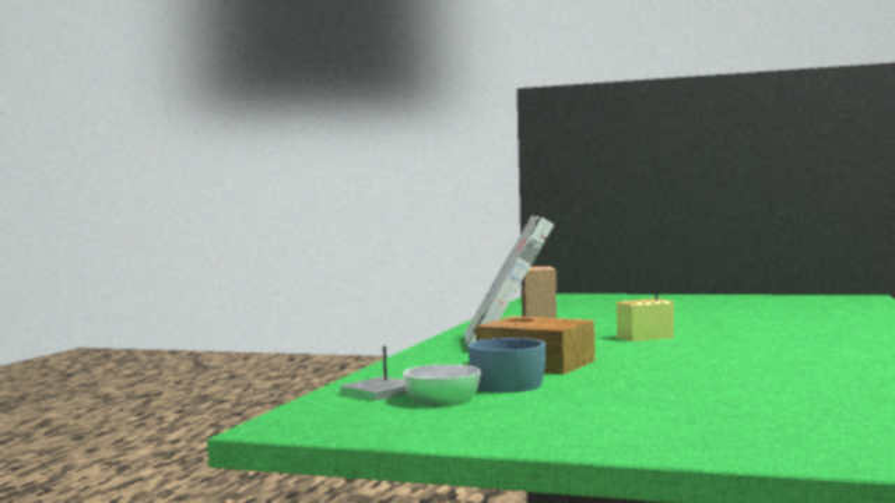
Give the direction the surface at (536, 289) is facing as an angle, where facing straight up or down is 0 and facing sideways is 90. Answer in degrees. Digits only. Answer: 90
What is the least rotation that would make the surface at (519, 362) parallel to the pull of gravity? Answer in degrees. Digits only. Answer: 4
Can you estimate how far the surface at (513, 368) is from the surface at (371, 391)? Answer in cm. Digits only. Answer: 17.0
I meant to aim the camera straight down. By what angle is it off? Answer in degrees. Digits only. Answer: 87
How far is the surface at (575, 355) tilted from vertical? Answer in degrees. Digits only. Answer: 0
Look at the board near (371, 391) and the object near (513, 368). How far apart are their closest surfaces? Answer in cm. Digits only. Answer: 6.7
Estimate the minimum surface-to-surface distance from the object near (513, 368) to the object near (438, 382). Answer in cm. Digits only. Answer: 1.4
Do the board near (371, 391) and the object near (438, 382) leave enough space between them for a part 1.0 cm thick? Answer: yes
